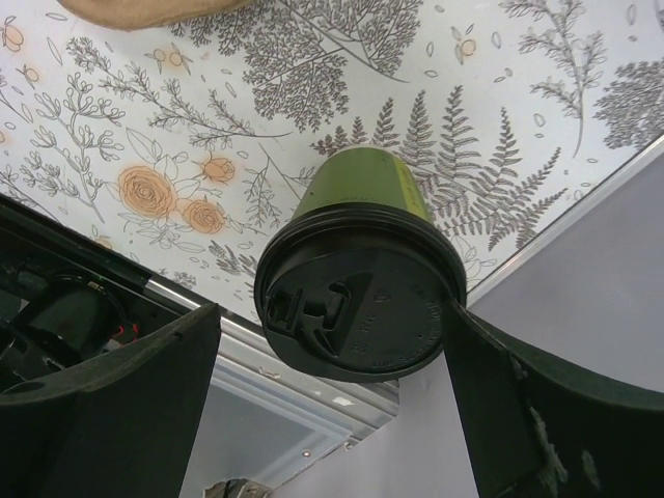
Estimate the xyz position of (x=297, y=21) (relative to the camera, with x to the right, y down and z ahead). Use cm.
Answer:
(-1.8, -11.9, 20.8)

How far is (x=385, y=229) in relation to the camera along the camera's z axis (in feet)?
0.488

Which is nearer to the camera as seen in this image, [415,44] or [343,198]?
[343,198]

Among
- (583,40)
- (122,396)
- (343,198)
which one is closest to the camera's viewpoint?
(122,396)

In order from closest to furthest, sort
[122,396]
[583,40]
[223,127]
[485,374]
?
[122,396], [485,374], [583,40], [223,127]

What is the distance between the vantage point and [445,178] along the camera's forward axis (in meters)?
0.253

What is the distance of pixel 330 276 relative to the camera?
15.0 cm

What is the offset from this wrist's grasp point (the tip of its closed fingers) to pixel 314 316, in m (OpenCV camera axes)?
(-0.006, 0.006, 0.014)

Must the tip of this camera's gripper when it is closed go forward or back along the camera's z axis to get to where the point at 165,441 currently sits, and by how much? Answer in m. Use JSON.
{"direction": "back", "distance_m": 0.049}

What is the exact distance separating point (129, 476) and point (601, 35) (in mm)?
263

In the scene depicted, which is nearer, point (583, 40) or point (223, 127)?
point (583, 40)

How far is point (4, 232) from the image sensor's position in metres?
0.304

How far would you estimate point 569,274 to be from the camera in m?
0.280

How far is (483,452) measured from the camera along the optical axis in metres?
0.104

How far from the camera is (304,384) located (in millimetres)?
389

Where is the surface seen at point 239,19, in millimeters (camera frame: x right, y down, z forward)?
(-48, -121, 209)

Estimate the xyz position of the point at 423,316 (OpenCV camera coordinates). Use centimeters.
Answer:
(3.6, 2.5, 16.0)

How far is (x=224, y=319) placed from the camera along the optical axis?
0.346m

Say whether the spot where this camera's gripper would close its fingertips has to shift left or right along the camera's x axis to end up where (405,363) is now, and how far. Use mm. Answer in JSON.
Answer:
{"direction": "right", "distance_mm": 33}

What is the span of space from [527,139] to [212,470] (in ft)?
1.689

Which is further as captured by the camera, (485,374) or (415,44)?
(415,44)

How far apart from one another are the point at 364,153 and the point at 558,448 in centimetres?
18.7

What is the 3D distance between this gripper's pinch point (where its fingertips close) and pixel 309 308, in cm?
1.4

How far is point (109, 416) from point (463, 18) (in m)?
0.222

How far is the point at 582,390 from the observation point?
0.068m

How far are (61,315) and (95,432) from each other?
10.03 inches

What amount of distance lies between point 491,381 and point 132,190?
0.850 feet
